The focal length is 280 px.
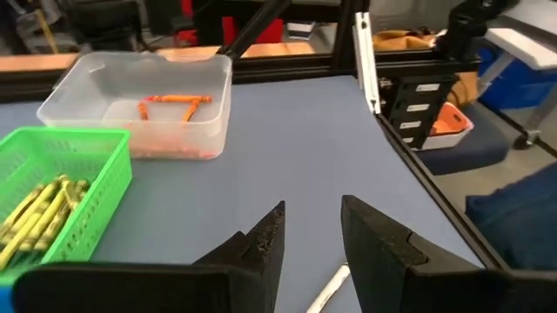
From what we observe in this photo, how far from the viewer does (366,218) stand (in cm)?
8.3

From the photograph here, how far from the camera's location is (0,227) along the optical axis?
243 mm

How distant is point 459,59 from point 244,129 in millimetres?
438

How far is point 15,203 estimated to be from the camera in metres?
0.258

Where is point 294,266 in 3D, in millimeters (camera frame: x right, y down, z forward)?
(12, 92, 242)

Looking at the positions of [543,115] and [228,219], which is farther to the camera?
[543,115]

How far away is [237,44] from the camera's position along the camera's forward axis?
0.409 meters

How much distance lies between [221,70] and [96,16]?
16.5 cm

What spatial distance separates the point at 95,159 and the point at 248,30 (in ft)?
0.850

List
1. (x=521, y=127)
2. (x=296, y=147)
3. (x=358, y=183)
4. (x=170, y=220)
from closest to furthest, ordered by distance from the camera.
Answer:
(x=170, y=220) < (x=358, y=183) < (x=296, y=147) < (x=521, y=127)

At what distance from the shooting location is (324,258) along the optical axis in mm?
249

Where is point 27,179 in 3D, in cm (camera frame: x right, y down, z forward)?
(-24.6, 2.0, 27.0)

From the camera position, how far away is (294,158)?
0.340 m

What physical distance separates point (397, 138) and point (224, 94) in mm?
230

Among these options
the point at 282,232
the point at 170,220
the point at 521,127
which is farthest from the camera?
the point at 521,127

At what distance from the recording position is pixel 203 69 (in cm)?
37.2

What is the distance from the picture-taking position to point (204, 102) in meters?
0.395

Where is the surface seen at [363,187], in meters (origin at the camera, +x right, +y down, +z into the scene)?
(0.091, 0.031, 0.313)

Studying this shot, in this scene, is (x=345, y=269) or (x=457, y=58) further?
(x=457, y=58)

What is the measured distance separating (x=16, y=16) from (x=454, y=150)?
224.7 cm

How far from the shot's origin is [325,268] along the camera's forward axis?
0.794 ft

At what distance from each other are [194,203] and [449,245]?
0.250 metres

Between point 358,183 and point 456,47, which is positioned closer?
point 358,183
